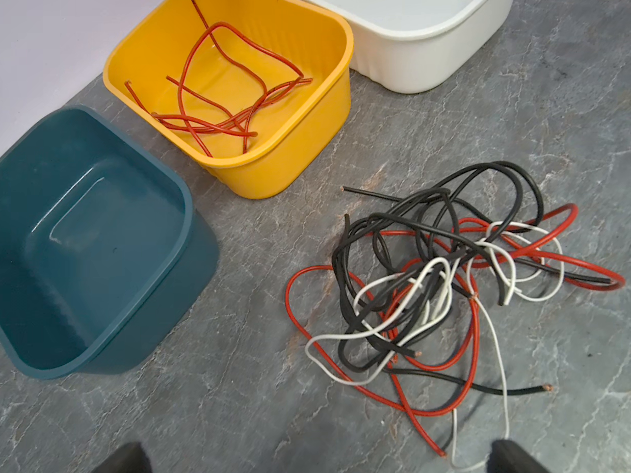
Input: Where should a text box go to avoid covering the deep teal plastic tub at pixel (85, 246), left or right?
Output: right
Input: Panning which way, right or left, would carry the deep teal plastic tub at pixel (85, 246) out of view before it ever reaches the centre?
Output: right
